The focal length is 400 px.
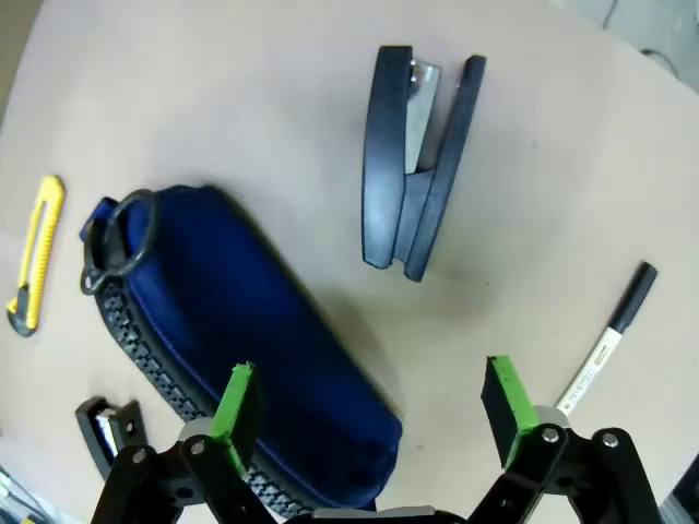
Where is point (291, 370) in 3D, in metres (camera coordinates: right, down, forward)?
(-0.030, 0.052, 0.199)

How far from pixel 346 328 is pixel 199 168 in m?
0.13

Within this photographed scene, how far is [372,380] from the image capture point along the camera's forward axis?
0.25 m

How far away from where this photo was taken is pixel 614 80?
0.623 feet

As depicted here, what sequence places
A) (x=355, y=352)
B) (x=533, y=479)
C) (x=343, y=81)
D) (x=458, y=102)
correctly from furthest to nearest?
(x=355, y=352) > (x=343, y=81) > (x=458, y=102) > (x=533, y=479)

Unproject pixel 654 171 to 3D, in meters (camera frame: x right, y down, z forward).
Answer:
(0.199, -0.064, 0.201)

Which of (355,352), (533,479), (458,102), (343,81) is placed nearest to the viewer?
(533,479)

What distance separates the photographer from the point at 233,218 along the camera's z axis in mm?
209

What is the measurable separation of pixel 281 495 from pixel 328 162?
175 mm

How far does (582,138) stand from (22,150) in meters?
0.40

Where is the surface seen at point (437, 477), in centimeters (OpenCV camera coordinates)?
(6.5, 15.4, 26.3)

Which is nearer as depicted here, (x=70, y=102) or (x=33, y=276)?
(x=70, y=102)

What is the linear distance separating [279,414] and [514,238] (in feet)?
0.53

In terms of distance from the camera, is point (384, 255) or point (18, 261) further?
point (18, 261)

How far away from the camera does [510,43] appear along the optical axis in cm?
19.2

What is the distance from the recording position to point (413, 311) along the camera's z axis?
0.765 feet

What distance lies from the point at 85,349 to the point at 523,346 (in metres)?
0.32

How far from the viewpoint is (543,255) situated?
0.22 meters

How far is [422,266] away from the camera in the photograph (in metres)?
0.20

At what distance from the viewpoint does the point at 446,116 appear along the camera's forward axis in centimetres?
20.4

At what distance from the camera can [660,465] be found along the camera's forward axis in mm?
254

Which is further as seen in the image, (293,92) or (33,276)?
(33,276)

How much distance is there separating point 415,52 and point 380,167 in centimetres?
7.6
